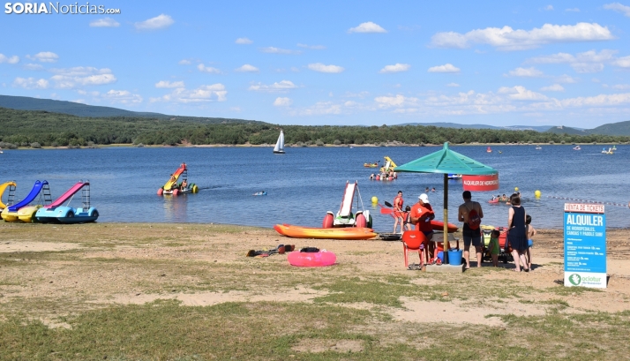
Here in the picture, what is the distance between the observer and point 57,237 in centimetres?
1919

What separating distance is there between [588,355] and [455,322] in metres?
1.80

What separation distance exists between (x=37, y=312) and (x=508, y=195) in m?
34.0

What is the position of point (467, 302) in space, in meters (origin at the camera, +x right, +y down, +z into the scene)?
(2.16, 1.73, 10.05)

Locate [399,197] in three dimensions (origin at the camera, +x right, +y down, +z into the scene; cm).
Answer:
(262, 52, 2200)

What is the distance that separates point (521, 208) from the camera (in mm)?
12188

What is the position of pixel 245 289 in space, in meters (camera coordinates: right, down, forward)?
(-1.07, 1.69, 10.95)

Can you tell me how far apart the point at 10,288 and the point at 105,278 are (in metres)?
1.50

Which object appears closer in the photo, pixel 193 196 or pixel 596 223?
pixel 596 223

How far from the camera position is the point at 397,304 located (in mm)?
9914

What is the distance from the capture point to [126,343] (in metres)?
7.91

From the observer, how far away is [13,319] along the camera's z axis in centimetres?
891

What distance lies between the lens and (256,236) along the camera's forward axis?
21.1m

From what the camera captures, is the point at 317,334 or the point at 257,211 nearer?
the point at 317,334

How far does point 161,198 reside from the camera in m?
41.9

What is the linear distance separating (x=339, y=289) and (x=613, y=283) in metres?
4.54

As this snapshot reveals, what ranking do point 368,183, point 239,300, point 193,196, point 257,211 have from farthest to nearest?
point 368,183, point 193,196, point 257,211, point 239,300

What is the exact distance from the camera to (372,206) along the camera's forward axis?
3581 centimetres

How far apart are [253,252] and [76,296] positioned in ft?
16.8

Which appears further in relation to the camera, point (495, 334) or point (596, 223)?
point (596, 223)

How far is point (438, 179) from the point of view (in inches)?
2361

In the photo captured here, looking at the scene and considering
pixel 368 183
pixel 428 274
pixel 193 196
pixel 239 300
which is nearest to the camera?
pixel 239 300

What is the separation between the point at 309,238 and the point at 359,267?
22.0ft
